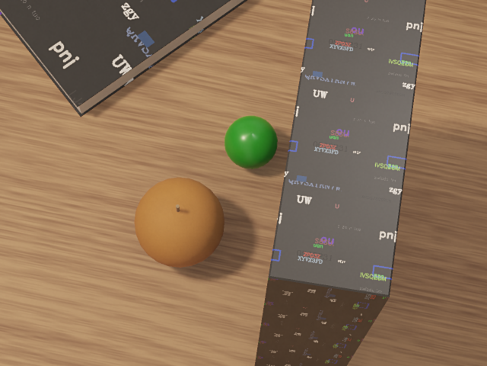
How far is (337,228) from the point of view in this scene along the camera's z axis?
0.54 metres

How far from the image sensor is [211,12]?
0.90 meters

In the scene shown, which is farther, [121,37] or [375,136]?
[121,37]

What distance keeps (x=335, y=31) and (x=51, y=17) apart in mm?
383

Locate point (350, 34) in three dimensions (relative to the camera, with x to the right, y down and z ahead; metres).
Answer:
(0.052, -0.072, 0.570)

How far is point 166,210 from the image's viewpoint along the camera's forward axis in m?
0.81

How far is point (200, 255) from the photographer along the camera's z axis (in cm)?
82.2

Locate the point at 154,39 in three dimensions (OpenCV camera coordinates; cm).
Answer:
(-6.8, -11.0, 89.3)

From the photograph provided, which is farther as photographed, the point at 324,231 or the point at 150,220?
the point at 150,220

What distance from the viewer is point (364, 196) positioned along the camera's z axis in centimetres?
54.5

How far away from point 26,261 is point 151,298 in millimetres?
97

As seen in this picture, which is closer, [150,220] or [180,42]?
[150,220]

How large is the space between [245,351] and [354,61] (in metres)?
0.33

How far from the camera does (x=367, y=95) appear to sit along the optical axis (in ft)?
1.84

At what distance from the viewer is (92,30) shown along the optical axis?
2.934 ft

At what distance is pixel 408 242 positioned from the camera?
86.8 cm

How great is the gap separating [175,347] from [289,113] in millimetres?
200
